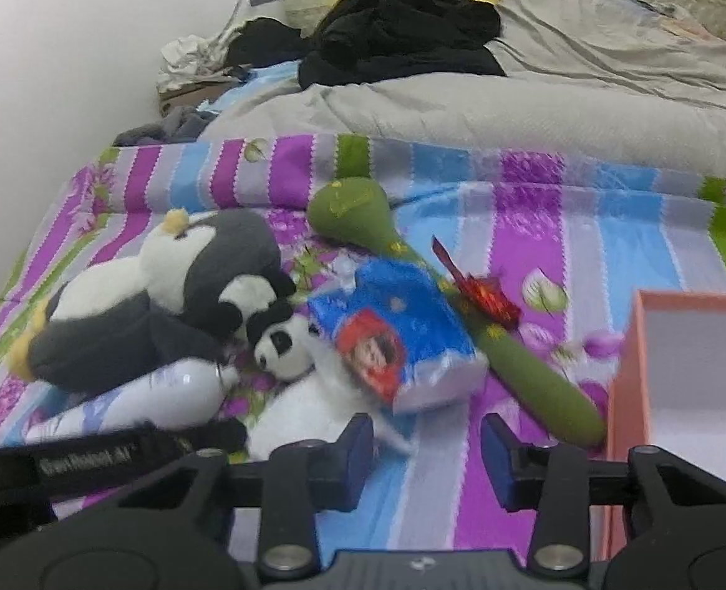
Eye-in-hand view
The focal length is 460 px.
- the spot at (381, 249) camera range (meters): 0.49
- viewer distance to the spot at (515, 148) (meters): 0.53
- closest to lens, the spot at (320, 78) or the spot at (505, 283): spot at (505, 283)
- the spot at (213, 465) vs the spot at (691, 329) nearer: spot at (213, 465)
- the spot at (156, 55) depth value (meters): 1.56
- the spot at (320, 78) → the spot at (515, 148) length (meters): 0.52
